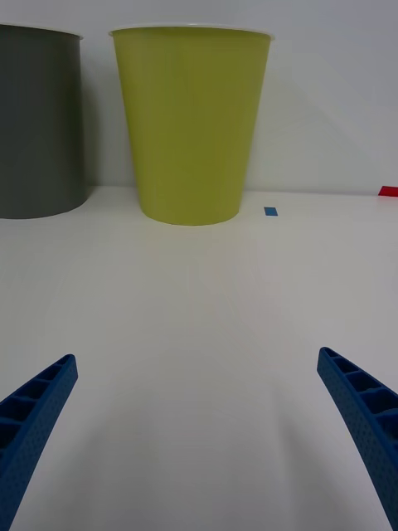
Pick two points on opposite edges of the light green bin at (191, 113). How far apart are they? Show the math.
Actual span ≈ 22.7 cm
Opposite edges: (191, 25), (191, 224)
Span in pixels = 224 - 25 = 199 px
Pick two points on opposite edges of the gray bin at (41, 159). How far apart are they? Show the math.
Actual span ≈ 22.9 cm
Opposite edges: (43, 29), (43, 216)
Span in pixels = 216 - 29 = 187 px
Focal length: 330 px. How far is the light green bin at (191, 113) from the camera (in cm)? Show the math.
Distance from the camera = focal length * actual span / span in pixels = 330 * 22.7 / 199 = 37.6 cm
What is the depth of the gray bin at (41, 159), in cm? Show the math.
Distance from the camera = focal length * actual span / span in pixels = 330 * 22.9 / 187 = 40.4 cm
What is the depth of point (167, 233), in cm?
43.4
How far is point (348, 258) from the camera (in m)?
0.389
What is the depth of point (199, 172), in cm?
41.8
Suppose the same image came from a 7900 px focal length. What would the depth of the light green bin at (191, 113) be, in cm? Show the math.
Distance from the camera = focal length * actual span / span in pixels = 7900 * 22.7 / 199 = 901.2 cm
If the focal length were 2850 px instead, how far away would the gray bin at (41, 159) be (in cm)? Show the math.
Distance from the camera = focal length * actual span / span in pixels = 2850 * 22.9 / 187 = 349.0 cm
